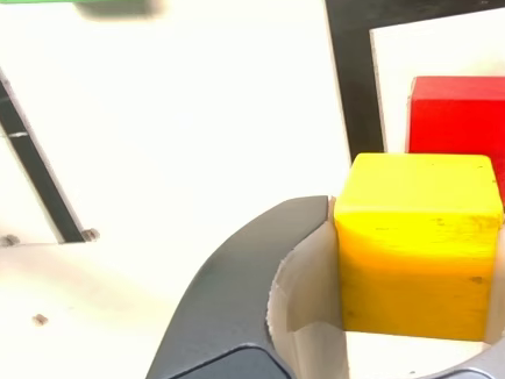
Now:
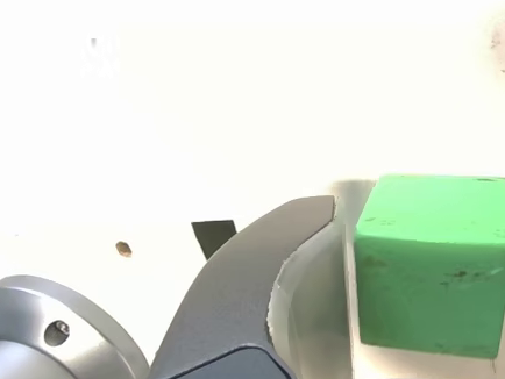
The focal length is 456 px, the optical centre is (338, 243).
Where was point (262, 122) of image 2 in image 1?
out of view
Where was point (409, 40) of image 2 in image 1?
out of view
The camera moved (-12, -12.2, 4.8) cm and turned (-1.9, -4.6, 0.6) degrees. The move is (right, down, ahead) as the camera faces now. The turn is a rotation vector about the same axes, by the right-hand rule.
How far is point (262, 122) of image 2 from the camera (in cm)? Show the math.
In image 1: out of view, so can't triangulate
Depth by eye ≈ 14.0 cm
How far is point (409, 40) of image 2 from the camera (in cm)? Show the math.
In image 1: out of view, so can't triangulate
Depth by eye ≈ 11.6 cm
